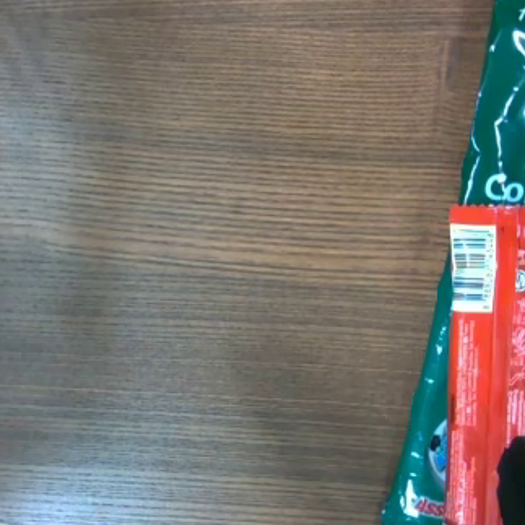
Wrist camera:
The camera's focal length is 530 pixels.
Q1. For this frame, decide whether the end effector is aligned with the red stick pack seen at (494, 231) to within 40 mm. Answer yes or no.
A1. No

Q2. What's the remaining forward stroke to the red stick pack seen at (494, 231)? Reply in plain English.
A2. In the pointing direction, the distance still to close between the jaws and the red stick pack seen at (494, 231) is 10.9 cm.

